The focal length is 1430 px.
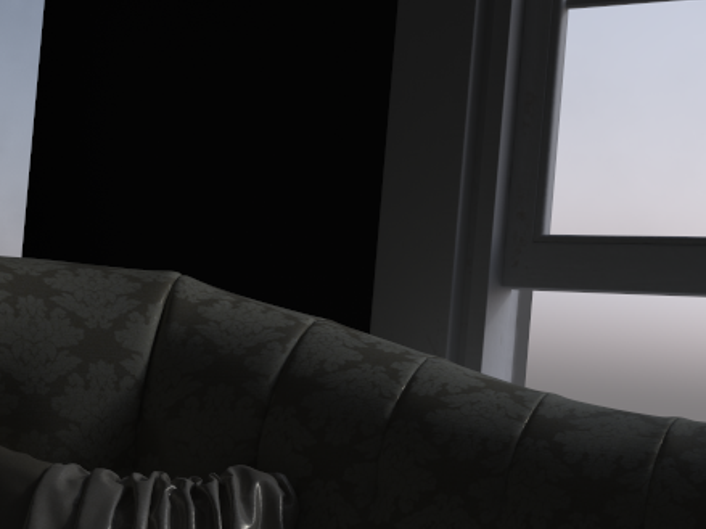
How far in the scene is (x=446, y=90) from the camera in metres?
2.77

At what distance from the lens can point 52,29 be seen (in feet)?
11.8

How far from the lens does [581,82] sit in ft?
8.98

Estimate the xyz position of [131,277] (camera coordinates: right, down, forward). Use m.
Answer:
(-0.37, 0.02, 2.38)

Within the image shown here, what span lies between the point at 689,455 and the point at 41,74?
219 cm

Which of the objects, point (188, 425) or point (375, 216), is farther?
point (375, 216)

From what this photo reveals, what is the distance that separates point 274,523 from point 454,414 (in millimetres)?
316

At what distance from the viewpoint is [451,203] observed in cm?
274

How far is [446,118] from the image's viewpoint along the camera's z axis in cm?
277

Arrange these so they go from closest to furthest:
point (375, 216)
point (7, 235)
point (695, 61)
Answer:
point (695, 61) → point (375, 216) → point (7, 235)

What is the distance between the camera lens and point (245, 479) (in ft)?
6.81

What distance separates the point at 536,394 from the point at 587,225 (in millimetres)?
611

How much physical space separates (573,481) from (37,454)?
0.82 m

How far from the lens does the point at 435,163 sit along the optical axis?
2768 mm

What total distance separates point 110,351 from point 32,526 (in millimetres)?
387

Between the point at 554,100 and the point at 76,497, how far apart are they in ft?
4.10

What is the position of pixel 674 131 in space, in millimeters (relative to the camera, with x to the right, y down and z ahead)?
(589, -243, 2621)

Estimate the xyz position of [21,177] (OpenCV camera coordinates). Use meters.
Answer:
(-0.94, -0.24, 4.08)

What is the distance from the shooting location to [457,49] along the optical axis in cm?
277

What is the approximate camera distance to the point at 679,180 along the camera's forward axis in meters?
2.60

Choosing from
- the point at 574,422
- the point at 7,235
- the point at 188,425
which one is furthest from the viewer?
the point at 7,235
